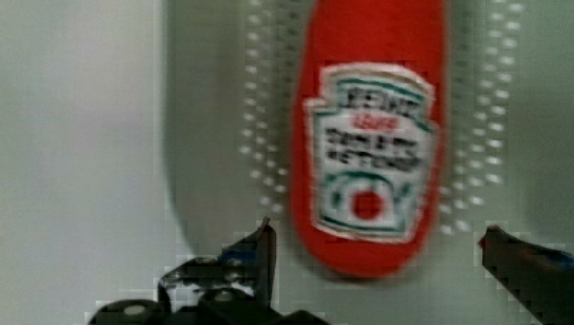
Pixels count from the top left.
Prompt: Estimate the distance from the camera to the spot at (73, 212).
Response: 21.5 centimetres

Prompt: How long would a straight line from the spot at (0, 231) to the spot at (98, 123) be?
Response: 6.7 centimetres

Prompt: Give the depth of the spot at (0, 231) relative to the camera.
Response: 21.2 centimetres

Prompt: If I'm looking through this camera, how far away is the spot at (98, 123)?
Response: 22.1 centimetres

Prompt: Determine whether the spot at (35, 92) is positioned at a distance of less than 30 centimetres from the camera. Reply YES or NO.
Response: YES

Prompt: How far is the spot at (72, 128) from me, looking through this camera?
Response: 21.9 centimetres

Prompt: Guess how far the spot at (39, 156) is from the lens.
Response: 21.7 centimetres

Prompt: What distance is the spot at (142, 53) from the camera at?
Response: 22.5 centimetres

